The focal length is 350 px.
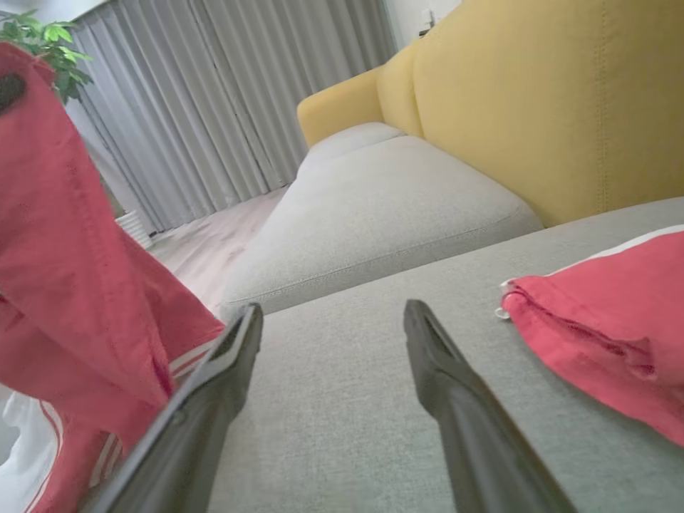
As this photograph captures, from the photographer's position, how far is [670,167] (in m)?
0.451

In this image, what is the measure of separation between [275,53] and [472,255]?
11.332ft

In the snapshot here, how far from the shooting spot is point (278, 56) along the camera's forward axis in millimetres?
3246

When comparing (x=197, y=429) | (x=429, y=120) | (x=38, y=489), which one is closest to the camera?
(x=197, y=429)

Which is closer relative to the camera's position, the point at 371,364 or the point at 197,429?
the point at 197,429

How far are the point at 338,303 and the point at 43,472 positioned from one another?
286 millimetres

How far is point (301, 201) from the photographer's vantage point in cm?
91.7

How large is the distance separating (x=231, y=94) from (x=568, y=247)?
141.71 inches

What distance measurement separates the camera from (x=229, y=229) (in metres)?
2.744

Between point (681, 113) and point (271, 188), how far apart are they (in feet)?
11.419

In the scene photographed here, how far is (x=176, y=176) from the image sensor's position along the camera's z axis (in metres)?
3.613

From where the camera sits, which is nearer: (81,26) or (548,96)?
(548,96)

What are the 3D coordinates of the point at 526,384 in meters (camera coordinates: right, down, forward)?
(0.106, 0.073, 0.199)

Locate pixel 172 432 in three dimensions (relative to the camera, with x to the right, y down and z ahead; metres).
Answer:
(-0.032, 0.034, 0.063)

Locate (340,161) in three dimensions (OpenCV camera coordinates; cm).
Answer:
(-0.8, -33.8, 128.9)

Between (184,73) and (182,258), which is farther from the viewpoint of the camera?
(184,73)

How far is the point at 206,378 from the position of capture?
0.077 meters

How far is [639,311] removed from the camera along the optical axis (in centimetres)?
17.7

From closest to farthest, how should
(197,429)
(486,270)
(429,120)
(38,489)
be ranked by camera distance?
(197,429)
(38,489)
(486,270)
(429,120)

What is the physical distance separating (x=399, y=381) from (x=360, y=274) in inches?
12.53

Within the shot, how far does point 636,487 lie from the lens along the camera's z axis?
0.137 meters

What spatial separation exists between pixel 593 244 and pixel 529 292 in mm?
154

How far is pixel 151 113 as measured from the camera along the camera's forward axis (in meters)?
3.401
